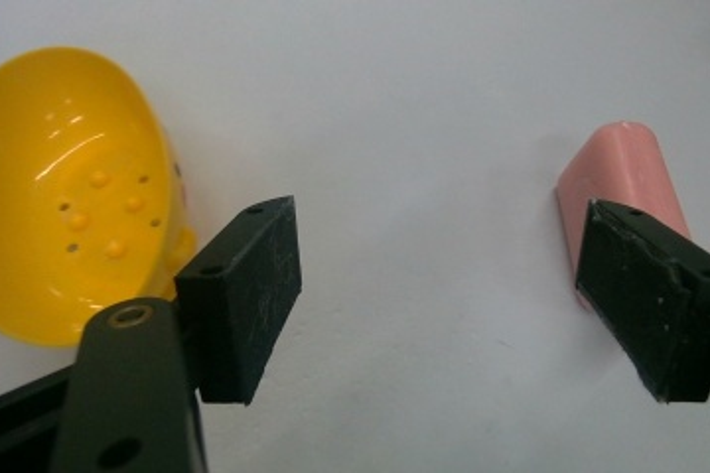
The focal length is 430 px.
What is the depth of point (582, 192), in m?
0.20
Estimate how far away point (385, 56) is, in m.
0.27
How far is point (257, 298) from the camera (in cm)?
8.4
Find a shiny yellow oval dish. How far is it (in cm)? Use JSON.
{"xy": [93, 237], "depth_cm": 17.4}
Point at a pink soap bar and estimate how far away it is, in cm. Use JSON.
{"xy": [616, 172], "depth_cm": 18.2}
